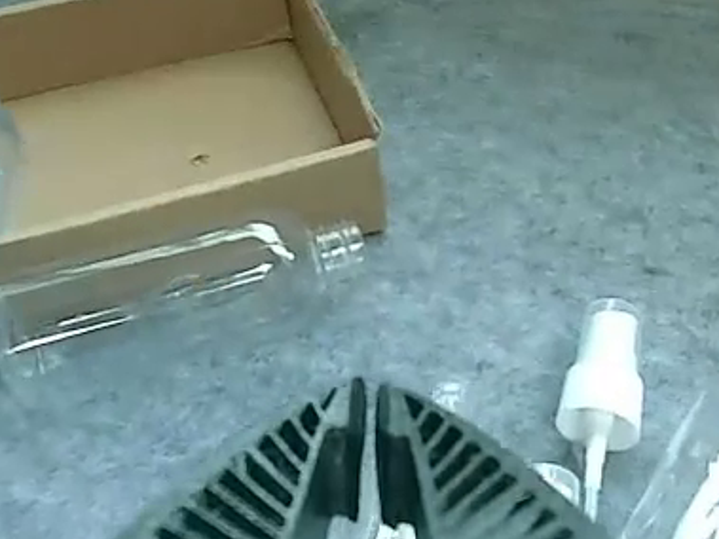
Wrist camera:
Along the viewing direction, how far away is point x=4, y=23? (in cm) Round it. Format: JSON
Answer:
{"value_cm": 37}
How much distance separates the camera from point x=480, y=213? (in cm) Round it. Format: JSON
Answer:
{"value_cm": 31}
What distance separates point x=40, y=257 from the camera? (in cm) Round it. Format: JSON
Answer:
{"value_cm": 27}
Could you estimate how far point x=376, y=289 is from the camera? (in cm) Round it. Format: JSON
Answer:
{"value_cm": 29}
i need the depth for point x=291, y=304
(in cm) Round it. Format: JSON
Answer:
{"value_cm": 29}
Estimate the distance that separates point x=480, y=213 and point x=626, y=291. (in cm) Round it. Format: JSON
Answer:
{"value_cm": 6}
